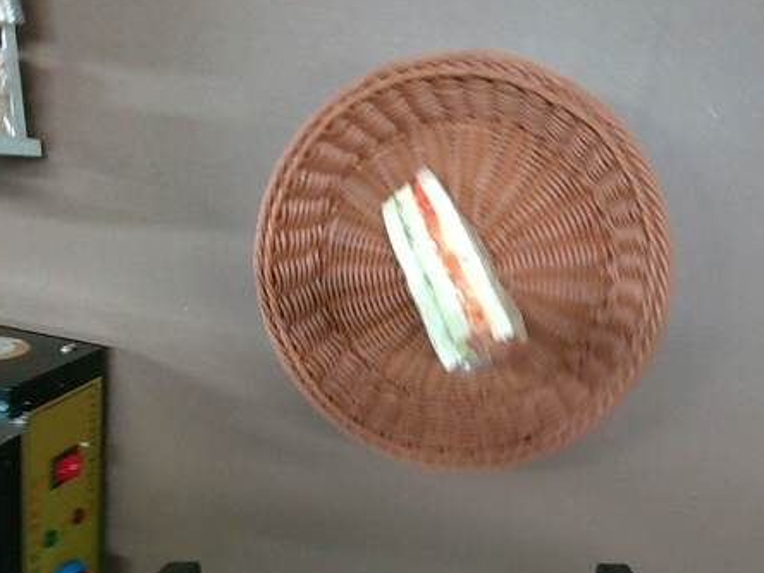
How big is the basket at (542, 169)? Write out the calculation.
True size ≈ 29.3 cm
Edges: (255, 259), (671, 259)
Size in pixels = 671 − 255 = 416 px
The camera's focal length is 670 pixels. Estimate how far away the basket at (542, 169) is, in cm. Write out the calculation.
Distance from the camera = focal length × true size ÷ size in pixels = 670 × 29.3 ÷ 416 = 47.2 cm
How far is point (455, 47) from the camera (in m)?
0.480
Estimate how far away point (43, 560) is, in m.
0.517
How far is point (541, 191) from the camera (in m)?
0.489
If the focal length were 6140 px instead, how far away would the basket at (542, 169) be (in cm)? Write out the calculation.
Distance from the camera = focal length × true size ÷ size in pixels = 6140 × 29.3 ÷ 416 = 432.5 cm
